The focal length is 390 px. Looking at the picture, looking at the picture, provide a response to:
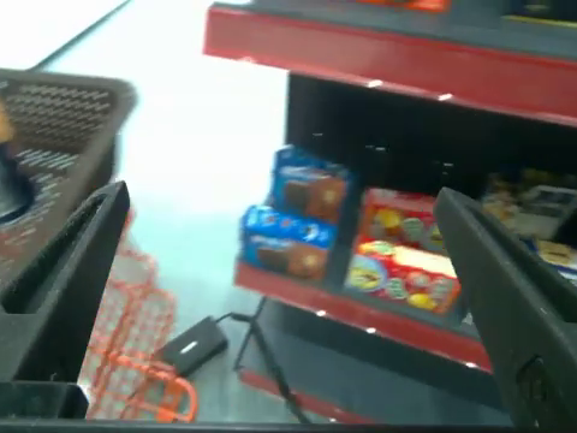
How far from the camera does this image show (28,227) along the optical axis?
12.83 inches

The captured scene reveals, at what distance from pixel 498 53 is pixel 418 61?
0.173 feet

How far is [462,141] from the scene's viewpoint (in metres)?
0.614

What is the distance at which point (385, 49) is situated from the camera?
314 millimetres

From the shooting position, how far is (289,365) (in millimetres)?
981

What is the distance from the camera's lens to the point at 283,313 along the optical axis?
1.055 meters

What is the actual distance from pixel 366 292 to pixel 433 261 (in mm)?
111

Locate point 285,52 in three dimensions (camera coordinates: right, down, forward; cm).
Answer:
(-0.3, -13.8, 33.4)

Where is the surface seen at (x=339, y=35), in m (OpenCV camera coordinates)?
(0.040, -0.143, 0.318)

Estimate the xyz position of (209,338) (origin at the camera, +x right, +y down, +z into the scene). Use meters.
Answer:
(-0.214, 0.330, 1.040)

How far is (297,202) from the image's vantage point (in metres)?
0.704

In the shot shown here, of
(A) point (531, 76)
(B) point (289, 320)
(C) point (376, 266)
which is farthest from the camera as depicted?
(B) point (289, 320)

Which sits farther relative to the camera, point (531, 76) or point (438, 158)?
point (438, 158)

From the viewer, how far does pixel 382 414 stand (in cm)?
93.9

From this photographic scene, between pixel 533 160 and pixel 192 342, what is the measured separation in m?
0.851

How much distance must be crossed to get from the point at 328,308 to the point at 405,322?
11.7 cm

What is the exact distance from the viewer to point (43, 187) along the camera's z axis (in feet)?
1.175

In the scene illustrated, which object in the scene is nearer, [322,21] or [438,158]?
[322,21]

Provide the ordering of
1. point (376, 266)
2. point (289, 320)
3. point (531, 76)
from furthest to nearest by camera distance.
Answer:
point (289, 320) → point (376, 266) → point (531, 76)

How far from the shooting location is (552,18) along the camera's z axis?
12.77 inches

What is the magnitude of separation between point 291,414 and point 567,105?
35.12 inches

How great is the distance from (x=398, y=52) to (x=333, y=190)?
1.210 ft

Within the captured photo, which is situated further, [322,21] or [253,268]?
[253,268]
